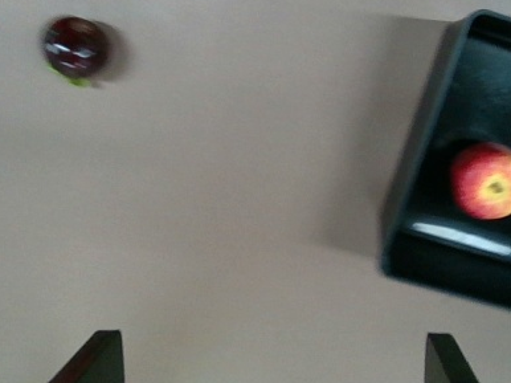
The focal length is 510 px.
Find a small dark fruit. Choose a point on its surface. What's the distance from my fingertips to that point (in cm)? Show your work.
Where the fingertips would meet: at (273, 360), depth ≈ 16.4 cm
Small dark fruit: at (77, 47), depth ≈ 46.5 cm
Forward = object depth − fingertip depth = 46.5 − 16.4 = 30.1 cm
Right of the fingertips ≈ -19.8 cm
Down from the fingertips ≈ -17.1 cm
Straight-line distance = √(forward² + right² + down²) = √(30.1² + (-19.8)² + (-17.1)²) = 39.9 cm
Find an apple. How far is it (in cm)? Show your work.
Pixel: (491, 176)
Edge pixels: (485, 142), (496, 218)
Apparent size = √((496 − 485)² + (218 − 142)²) = 77 px
Real size ≈ 7.2 cm
Distance from the camera = focal length × real size / apparent size = 510 × 7.2 / 77 = 47.7 cm
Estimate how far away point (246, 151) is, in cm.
54.1
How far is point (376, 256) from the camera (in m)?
0.57
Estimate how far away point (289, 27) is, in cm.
50.3
